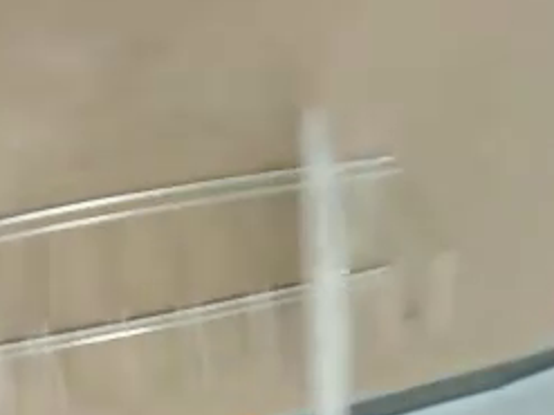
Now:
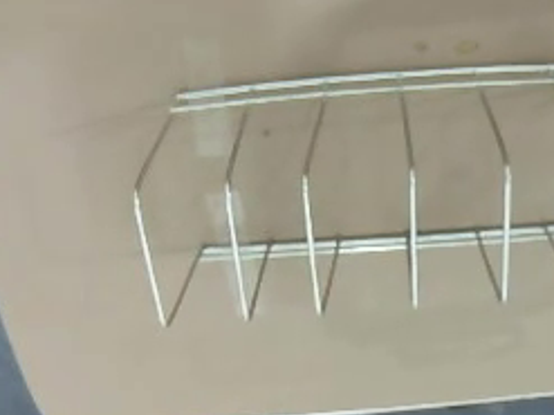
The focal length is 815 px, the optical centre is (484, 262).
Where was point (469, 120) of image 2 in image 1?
[161, 231]
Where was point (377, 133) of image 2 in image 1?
[89, 250]
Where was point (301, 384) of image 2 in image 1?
out of view
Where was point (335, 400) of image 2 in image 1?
out of view
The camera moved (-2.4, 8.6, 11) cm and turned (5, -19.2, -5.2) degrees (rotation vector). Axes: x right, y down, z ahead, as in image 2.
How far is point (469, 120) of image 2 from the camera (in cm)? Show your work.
Match in image 1: (161, 231)
Lens distortion: too large to triangulate
Estimated depth ≈ 40.8 cm
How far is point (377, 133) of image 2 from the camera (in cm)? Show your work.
Match in image 1: (89, 250)
Lens distortion: too large to triangulate
Estimated depth ≈ 40.8 cm
